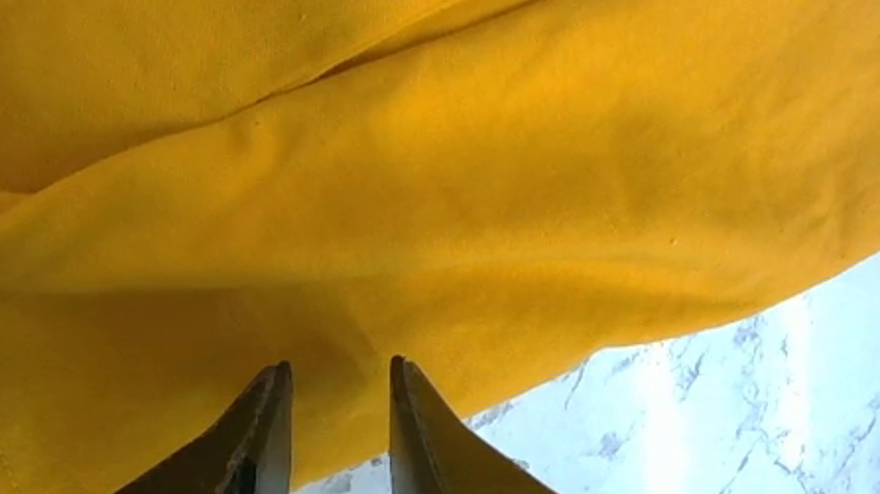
Operator: The mustard cloth at pixel (109,111) is to the right of the end effector, true?
Robot: nope
